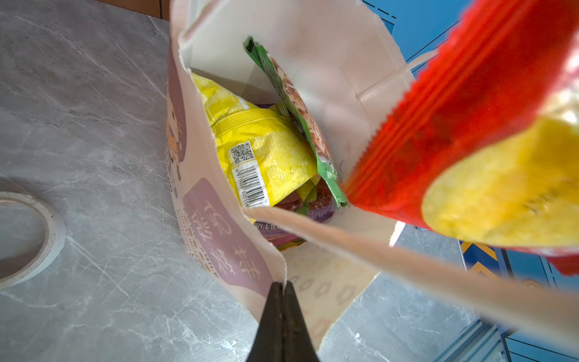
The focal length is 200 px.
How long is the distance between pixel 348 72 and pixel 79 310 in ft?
1.285

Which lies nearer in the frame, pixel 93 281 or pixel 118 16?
pixel 93 281

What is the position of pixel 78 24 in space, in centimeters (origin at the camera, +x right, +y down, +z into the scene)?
(-30.3, -20.9, 29.5)

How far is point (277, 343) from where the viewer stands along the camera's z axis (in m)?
0.063

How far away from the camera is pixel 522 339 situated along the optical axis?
0.597 meters

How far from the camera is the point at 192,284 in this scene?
291mm

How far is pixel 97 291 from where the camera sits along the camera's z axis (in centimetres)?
24.6

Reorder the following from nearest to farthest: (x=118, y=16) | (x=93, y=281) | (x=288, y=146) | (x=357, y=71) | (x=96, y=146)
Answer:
(x=288, y=146)
(x=357, y=71)
(x=93, y=281)
(x=96, y=146)
(x=118, y=16)

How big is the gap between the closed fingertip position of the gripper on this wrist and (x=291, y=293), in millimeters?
12

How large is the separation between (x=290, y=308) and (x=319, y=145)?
127 millimetres

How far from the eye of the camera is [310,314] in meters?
0.132

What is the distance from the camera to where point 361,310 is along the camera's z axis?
16.28 inches

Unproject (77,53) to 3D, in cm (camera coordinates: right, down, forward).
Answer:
(-29.7, -16.5, 28.7)

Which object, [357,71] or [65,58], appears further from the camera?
[65,58]

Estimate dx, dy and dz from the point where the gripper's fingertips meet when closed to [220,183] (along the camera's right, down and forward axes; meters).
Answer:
(-0.030, -0.048, 0.001)

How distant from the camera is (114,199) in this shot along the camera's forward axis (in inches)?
10.68

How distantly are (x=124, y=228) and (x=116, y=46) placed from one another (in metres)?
0.260

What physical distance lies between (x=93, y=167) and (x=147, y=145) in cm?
6.8

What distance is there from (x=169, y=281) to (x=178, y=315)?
0.146 ft

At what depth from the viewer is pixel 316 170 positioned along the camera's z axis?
18.9cm

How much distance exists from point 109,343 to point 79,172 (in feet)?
0.656

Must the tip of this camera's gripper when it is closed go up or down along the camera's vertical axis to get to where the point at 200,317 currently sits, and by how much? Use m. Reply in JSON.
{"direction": "down", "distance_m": 0.134}

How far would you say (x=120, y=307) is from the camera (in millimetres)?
252

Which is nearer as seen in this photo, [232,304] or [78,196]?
[78,196]

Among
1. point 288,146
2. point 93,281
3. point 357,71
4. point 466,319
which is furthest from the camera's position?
point 466,319

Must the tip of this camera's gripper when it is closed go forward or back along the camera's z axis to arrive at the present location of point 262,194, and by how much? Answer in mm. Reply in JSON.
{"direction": "forward", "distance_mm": 62}

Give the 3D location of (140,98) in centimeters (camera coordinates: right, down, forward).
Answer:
(-22.4, -11.4, 31.2)
